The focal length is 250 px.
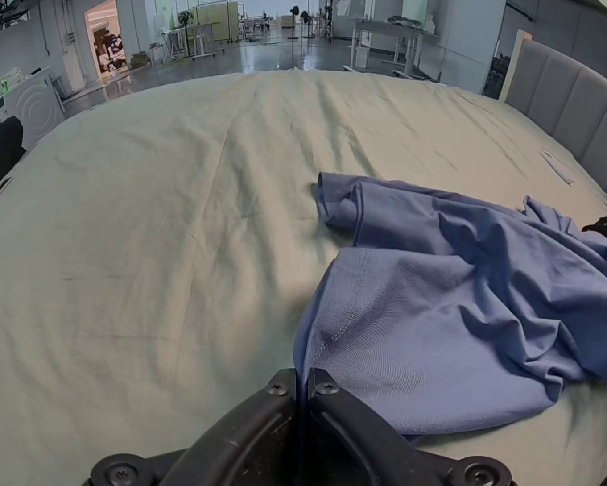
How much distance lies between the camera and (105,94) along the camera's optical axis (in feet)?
10.15

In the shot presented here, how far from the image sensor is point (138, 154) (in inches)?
14.01

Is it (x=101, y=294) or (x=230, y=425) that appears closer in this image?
(x=230, y=425)

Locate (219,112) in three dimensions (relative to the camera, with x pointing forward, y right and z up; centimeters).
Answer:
(45.6, -16.7, 26.6)

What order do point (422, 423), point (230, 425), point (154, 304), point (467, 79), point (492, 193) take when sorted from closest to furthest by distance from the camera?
point (230, 425) < point (422, 423) < point (154, 304) < point (492, 193) < point (467, 79)

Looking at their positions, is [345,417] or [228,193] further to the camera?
[228,193]

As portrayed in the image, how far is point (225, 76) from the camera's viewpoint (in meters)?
0.70

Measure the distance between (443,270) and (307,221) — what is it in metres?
0.13

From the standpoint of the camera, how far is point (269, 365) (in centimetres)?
16.1

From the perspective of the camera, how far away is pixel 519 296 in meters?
0.17

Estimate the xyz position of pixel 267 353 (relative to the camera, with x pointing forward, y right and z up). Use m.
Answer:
(0.167, -0.026, -0.078)

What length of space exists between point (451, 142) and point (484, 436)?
464 mm

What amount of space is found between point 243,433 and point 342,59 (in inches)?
182.19

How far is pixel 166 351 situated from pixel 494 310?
262 millimetres

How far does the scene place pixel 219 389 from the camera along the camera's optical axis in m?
0.15

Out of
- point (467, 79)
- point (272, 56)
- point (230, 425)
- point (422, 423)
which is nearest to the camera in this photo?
point (230, 425)

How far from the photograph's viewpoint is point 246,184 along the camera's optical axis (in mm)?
288

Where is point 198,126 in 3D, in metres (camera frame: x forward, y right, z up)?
(0.412, -0.190, 0.217)

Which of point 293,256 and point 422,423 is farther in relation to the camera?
point 293,256

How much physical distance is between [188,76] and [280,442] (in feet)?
13.54

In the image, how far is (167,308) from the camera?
185 mm

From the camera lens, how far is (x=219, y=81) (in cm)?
65.6

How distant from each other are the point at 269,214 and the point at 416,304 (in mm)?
162
